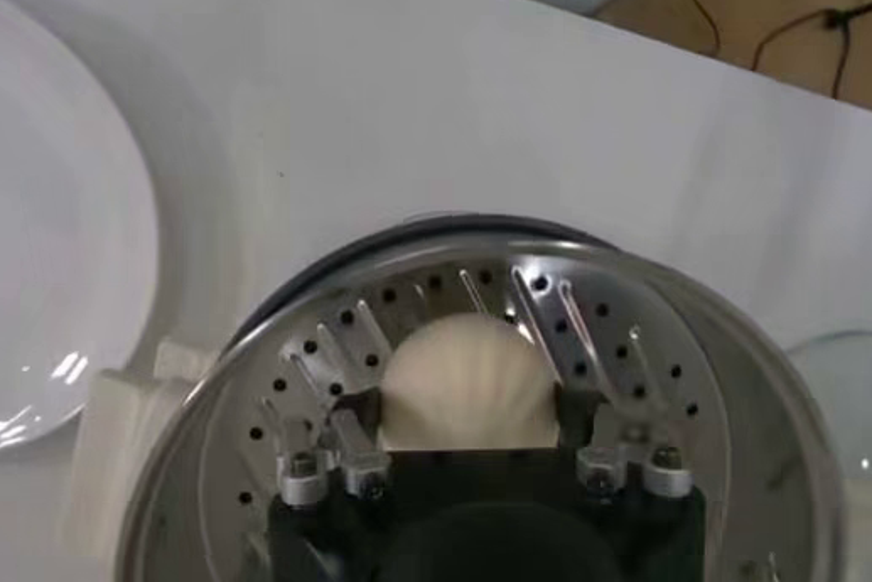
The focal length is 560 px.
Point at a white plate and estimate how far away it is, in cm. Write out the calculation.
Position in the image: (34, 206)
Opposite edges: (35, 22), (35, 437)
Size in pixels = 437 - 22 = 415 px
Actual size ~ 27.6 cm
Depth = focal length * actual size / size in pixels = 560 * 27.6 / 415 = 37.2 cm
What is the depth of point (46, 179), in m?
0.370
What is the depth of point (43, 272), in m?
0.384
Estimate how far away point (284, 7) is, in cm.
36.8
